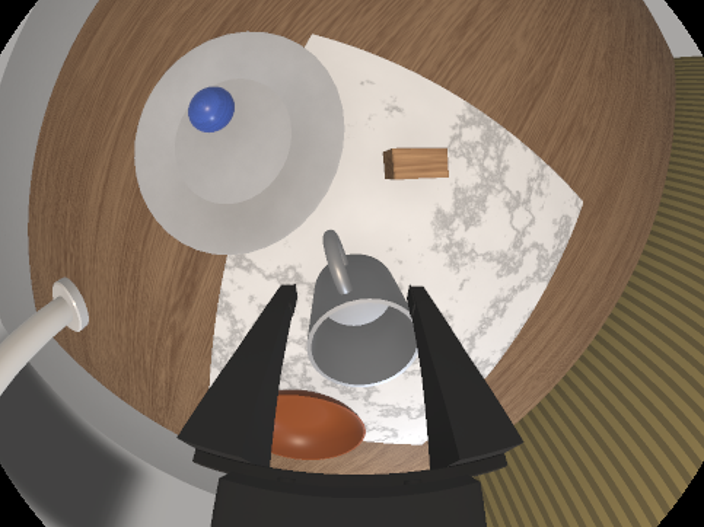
Prompt: what's the real distance the ball near (212, 109) to the mug near (359, 329)
In m, please.
Response: 0.236

Prompt: how much farther is the mug near (359, 329) compared to the ball near (212, 109)
In m, please.
Response: 0.106

Prompt: What's the 3D distance the block near (416, 163) to the plate near (248, 157), in m?
Response: 0.138

Prompt: So how far away from us is the block near (416, 163) in this picture, in m?
Response: 0.172

Prompt: Compare the depth of the plate near (248, 157) and the bowl near (314, 427). Which is farther?
Response: bowl

Prompt: Could you work out the distance between the spot at pixel (363, 146) and the bowl near (314, 427), in m?
Response: 0.369

Prompt: How far does the spot at pixel (330, 329) lie from the point of view of this shot, in m?
Response: 0.232

